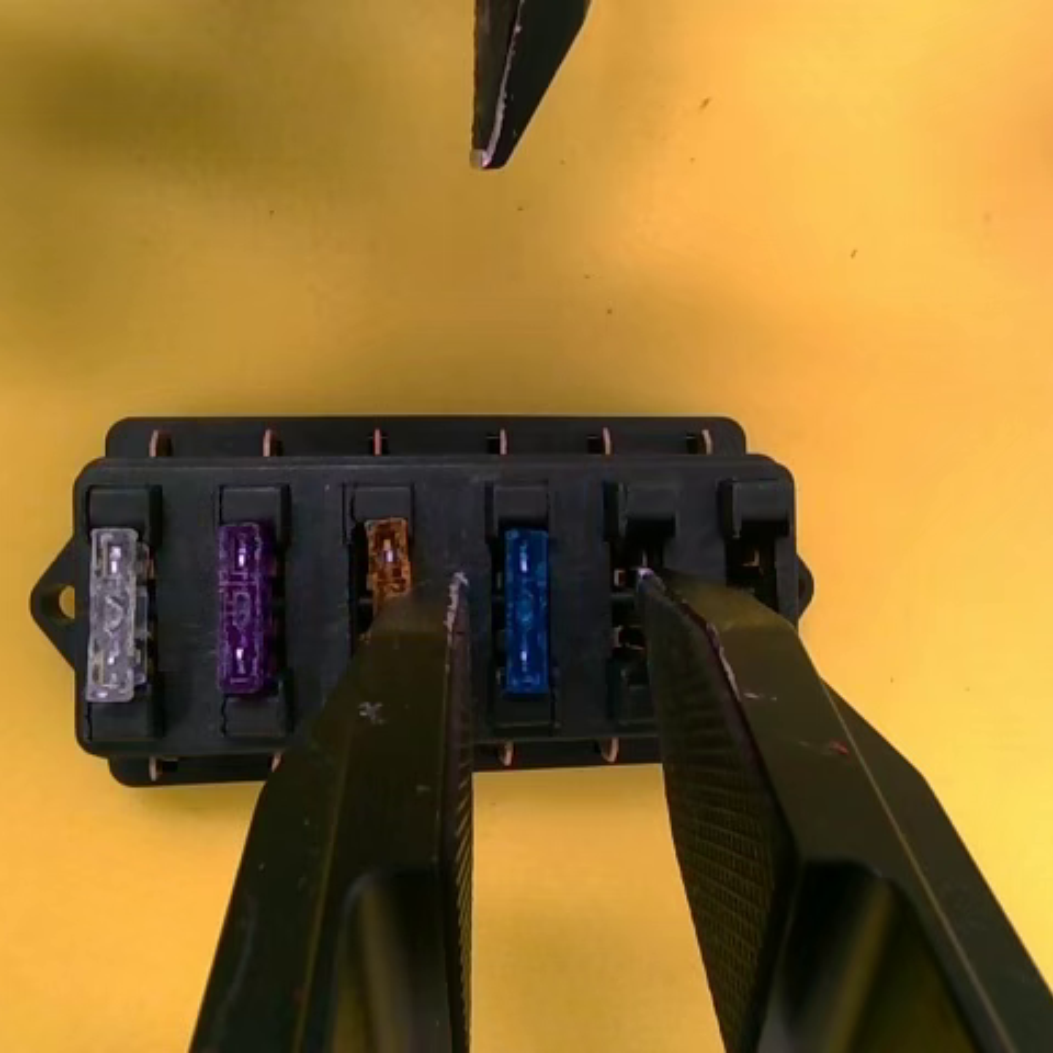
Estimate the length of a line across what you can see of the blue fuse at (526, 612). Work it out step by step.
Actual span: about 2.1 cm
Endpoints: (526, 527), (526, 694)
Span in the image = 694 - 527 = 167 px
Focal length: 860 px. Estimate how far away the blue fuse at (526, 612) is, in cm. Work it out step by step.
Depth = focal length * actual span / span in the image = 860 * 2.1 / 167 = 10.8 cm
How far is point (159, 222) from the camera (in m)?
0.127
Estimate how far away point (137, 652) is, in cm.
10.4
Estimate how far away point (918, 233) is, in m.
0.147
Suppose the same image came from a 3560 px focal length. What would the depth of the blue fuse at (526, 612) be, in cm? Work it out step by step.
Depth = focal length * actual span / span in the image = 3560 * 2.1 / 167 = 44.8 cm
